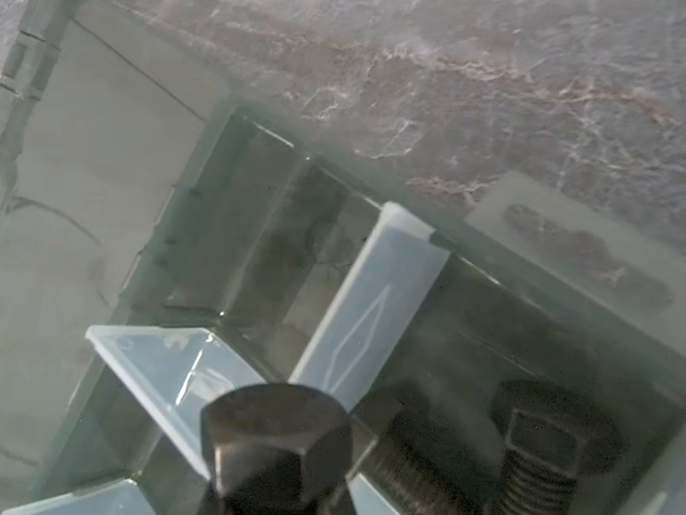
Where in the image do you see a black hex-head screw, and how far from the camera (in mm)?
[276, 468], 74 mm

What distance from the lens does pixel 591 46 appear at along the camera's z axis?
0.492 feet

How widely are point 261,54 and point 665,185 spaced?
0.141 metres

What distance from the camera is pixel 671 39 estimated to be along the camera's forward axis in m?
0.142

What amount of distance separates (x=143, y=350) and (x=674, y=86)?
0.159m

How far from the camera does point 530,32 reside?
0.516 feet

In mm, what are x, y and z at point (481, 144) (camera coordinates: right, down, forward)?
(41, -33, 161)

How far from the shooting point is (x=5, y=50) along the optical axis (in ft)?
0.969

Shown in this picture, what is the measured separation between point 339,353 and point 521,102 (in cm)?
8.8

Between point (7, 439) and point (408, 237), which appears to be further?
point (7, 439)

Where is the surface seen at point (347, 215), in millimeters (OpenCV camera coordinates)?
(1, -14, 175)

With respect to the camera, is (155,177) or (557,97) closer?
(557,97)

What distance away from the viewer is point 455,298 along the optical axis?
0.515 feet

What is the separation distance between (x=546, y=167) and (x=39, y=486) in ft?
0.619

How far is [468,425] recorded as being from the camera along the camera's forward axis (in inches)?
6.01

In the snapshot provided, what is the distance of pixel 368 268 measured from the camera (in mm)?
116

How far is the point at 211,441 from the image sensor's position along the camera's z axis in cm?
7.6

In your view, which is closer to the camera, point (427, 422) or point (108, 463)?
point (427, 422)
